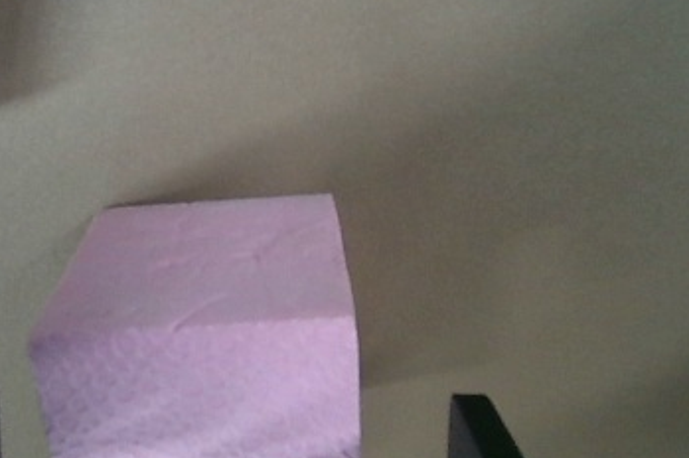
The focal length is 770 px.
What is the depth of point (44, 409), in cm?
13.9
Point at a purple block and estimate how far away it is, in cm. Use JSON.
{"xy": [194, 344], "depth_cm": 13.5}
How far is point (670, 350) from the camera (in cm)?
20.7
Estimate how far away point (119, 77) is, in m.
0.18
